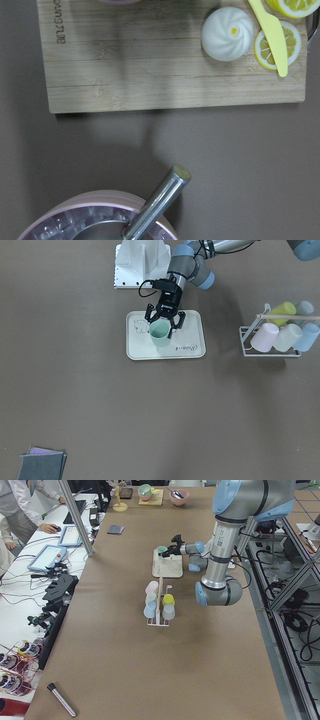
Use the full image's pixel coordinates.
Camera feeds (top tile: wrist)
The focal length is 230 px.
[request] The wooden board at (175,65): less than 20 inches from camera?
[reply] yes
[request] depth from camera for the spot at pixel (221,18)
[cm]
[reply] It's 24.9 centimetres away.
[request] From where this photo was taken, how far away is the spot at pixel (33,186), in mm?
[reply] 315 millimetres, roughly.
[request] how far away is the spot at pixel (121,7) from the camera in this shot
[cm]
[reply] Maybe 27.0 centimetres.
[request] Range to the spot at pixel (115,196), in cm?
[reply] Roughly 24.8 centimetres.
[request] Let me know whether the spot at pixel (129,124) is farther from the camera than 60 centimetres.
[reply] no
